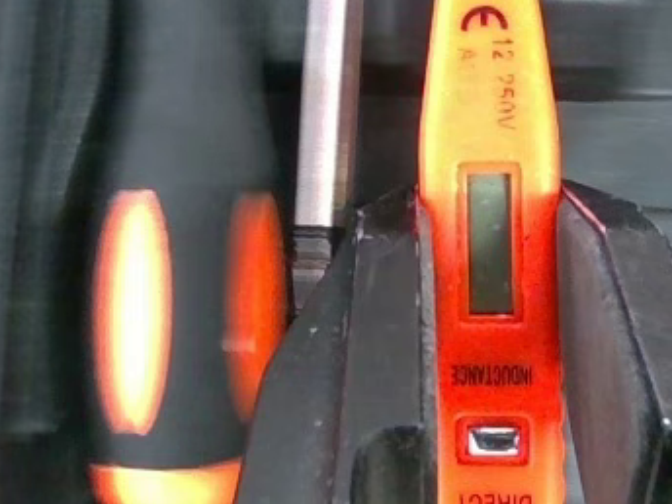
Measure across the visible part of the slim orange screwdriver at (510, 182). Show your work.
Real size ≈ 1.7 cm
Edges: (418, 184), (561, 182)
Apparent size = √((561 - 418)² + (184 - 182)²) = 143 px
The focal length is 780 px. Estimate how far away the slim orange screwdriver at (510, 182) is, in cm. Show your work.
Distance from the camera = focal length · real size / apparent size = 780 · 1.7 / 143 = 9.3 cm
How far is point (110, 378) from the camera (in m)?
0.097
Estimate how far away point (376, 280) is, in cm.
7.5
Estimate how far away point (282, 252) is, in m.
0.106
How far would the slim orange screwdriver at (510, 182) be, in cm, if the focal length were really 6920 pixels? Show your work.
Distance from the camera = focal length · real size / apparent size = 6920 · 1.7 / 143 = 82.3 cm
